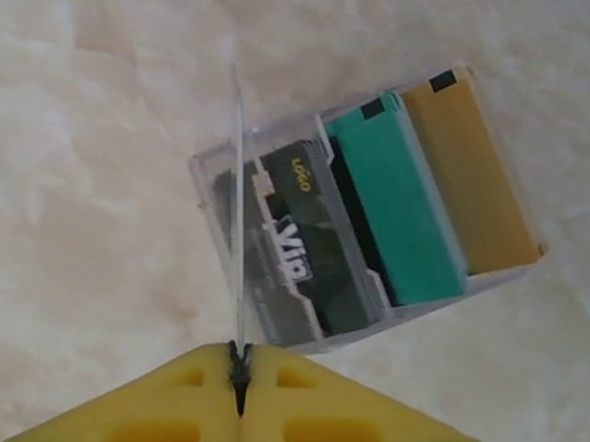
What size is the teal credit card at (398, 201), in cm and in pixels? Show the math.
Physical size ~ 9.1 cm
Endpoints: (362, 108), (437, 300)
Apparent size = sqrt((437 - 362)**2 + (300 - 108)**2) = 206 px
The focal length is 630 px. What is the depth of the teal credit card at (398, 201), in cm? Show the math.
Distance from the camera = focal length * physical size / apparent size = 630 * 9.1 / 206 = 27.8 cm
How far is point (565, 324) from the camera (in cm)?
35.6
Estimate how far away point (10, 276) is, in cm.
28.4
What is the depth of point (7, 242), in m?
0.287
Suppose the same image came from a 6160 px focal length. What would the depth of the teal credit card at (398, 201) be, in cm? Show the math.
Distance from the camera = focal length * physical size / apparent size = 6160 * 9.1 / 206 = 272.1 cm
